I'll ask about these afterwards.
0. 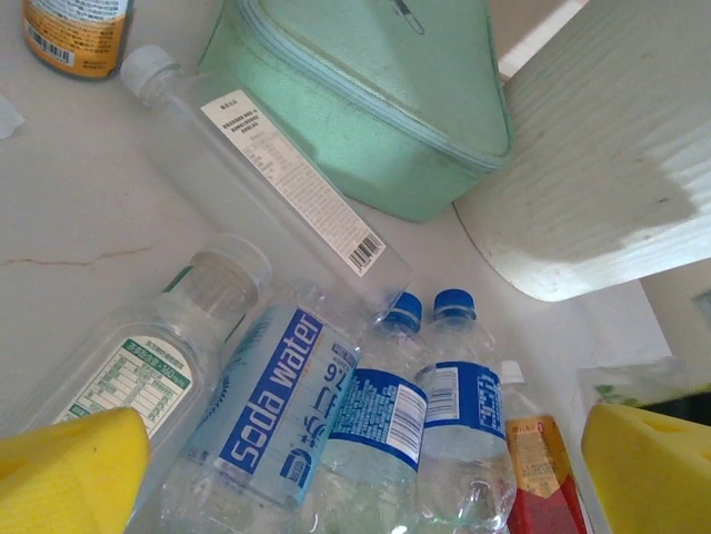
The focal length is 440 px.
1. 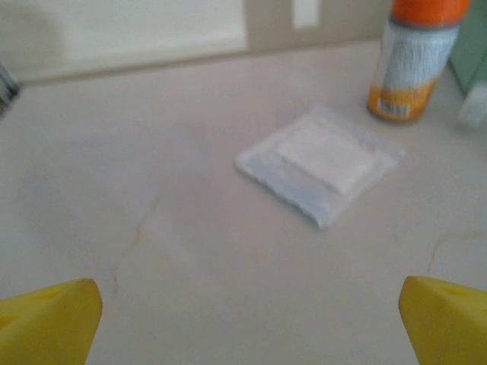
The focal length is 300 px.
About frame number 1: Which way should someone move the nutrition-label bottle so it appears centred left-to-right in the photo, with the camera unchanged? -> Left
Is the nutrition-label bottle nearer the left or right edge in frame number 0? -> Left
